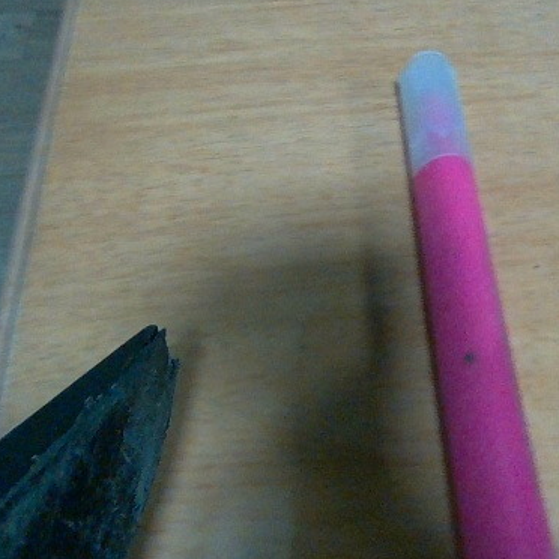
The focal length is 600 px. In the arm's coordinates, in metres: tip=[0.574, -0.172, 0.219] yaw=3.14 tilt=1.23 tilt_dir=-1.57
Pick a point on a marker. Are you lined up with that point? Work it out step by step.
Marker: at (468, 346)
Where the gripper would land if lowered straight down: (399, 413)
Error right in the image ≈ 0.013 m
Error up in the image ≈ 0.008 m
Image right, in the arm's axes = (cos(yaw), sin(yaw)) = (cos(3.14), sin(3.14)) = (-1.000, 0.002)
Image up, in the arm's axes = (-sin(yaw), cos(yaw)) = (-0.002, -1.000)
Move = error right × image right + error up × image up = 0.013 × (-1.000, 0.002) + 0.008 × (-0.002, -1.000) = (-0.013, -0.008) m
Goal = tip + move = (0.574, -0.172) + (-0.013, -0.008) = (0.561, -0.180) m
Distance to move = √((-0.013)² + (-0.008)²) = 0.015 m
Lined up (within 0.02 m)? 0.015 < 0.02, so yes
